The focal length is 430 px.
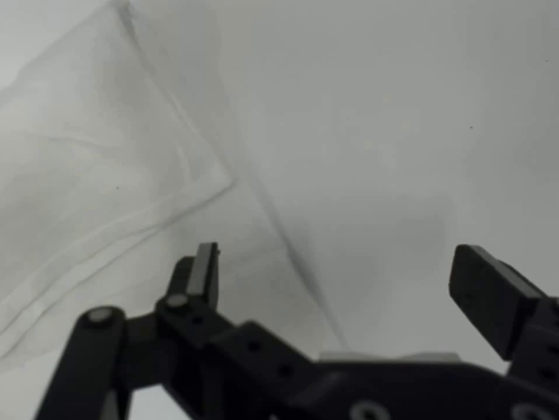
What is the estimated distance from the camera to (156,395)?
0.284 meters

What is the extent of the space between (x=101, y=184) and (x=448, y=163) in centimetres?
18.4

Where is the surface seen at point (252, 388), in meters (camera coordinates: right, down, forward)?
(-0.005, 0.035, 0.085)

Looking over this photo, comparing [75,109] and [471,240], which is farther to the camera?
[471,240]

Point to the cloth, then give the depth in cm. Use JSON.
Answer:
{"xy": [71, 152], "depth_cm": 22.5}

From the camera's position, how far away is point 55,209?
23.8 centimetres

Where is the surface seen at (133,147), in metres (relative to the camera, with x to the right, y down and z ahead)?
(-0.078, -0.033, 0.223)

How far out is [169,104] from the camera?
0.214 m

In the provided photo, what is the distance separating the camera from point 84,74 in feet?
0.686

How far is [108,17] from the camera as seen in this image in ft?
0.654

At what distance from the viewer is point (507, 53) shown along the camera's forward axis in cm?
20.3

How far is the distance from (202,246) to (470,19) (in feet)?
0.518

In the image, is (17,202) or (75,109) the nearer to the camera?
(75,109)

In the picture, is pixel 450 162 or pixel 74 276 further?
pixel 74 276

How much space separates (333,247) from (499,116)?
10.4 cm

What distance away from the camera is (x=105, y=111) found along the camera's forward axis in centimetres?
21.6

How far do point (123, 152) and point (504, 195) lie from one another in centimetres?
20.0

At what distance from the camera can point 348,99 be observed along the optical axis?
21.2 cm
